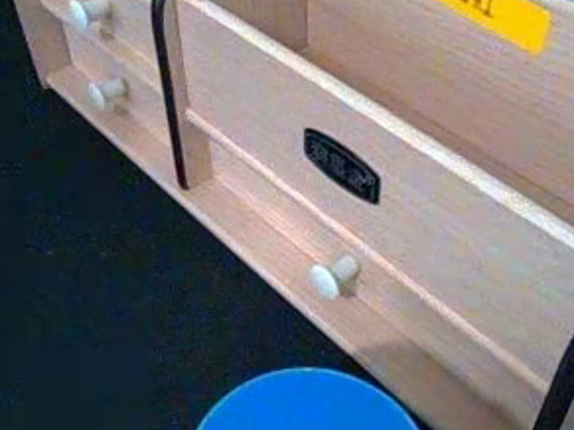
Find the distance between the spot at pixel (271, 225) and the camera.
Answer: The camera is 287 mm from the spot at pixel (271, 225).
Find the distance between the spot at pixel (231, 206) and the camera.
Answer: The camera is 296 mm from the spot at pixel (231, 206).
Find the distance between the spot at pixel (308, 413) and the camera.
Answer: The camera is 153 mm from the spot at pixel (308, 413).
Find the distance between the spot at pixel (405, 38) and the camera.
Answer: The camera is 256 mm from the spot at pixel (405, 38).
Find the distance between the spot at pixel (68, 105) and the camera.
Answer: The camera is 356 mm from the spot at pixel (68, 105).
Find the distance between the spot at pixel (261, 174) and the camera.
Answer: The camera is 256 mm from the spot at pixel (261, 174).
